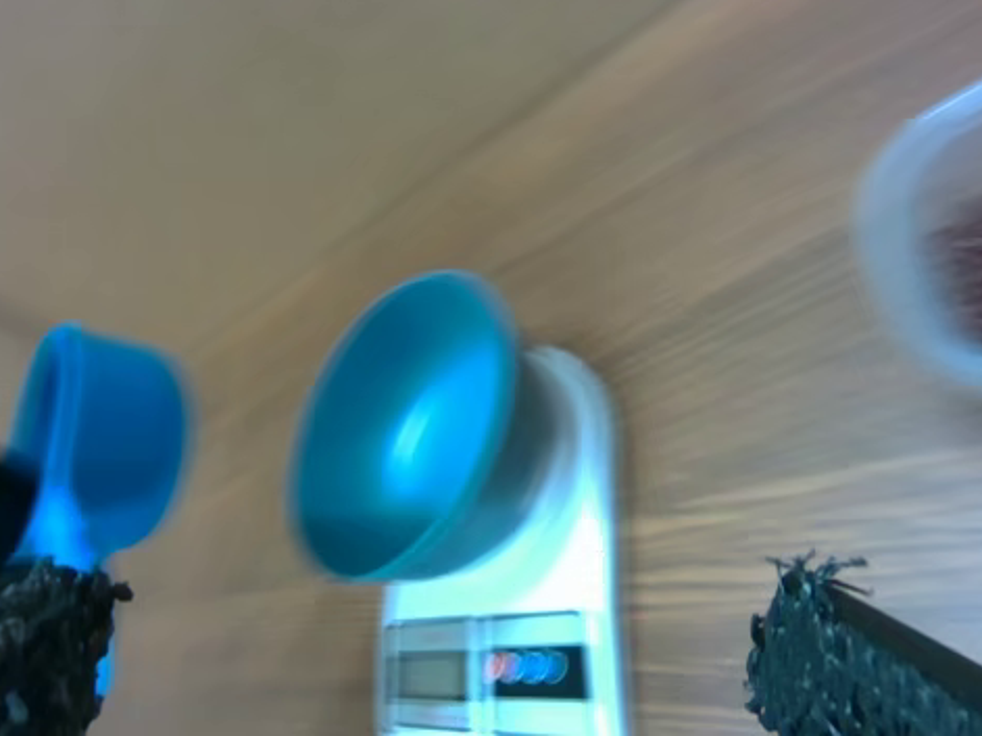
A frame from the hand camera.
Input: What's the vertical misalignment between the gripper heading and the white scale at (501, 655), seen in the wrist cam? [cm]
Output: 20.2 cm down
Input: How far is the white scale at (501, 655) in front of your fingers, counting only the gripper's forward direction? [cm]
Output: 17.1 cm
Input: Is the white scale at (501, 655) sitting left or right of the fingertips?
Output: right
Input: Need to know: does aligning with the round blue bowl at (422, 426) require a leftward move of the jaws?
Output: yes
Input: fingertips to the round blue bowl at (422, 426), forward component along the tool axis only? [cm]
Output: 29.4 cm
